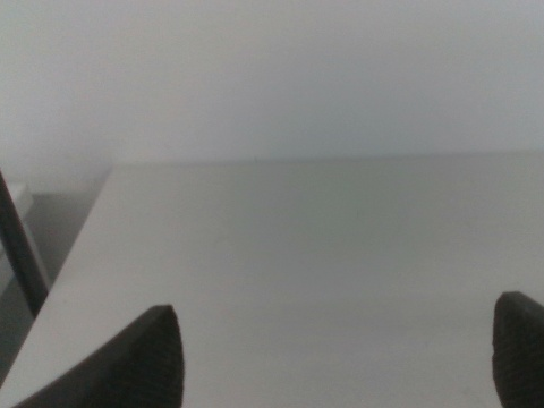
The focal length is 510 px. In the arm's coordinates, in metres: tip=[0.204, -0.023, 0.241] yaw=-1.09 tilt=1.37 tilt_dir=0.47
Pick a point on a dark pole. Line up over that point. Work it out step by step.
Dark pole: at (2, 215)
Where the gripper would land: below the image
Offset right in the image ≈ -0.255 m
Offset up in the image ≈ 0.263 m
Image right, in the arm's axes = (cos(yaw), sin(yaw)) = (cos(-1.09), sin(-1.09)) = (0.462, -0.887)
Image up, in the arm's axes = (-sin(yaw), cos(yaw)) = (0.887, 0.462)
Move = offset right · image right + offset up · image up = -0.255 · (0.462, -0.887) + 0.263 · (0.887, 0.462) = (0.115, 0.348) m
Goal = tip + move = (0.204, -0.023) + (0.115, 0.348) = (0.319, 0.325) m
Distance to move = √(0.115² + 0.348²) = 0.367 m
Lined up already (within 0.02 m)? 0.367 ≥ 0.02, so no
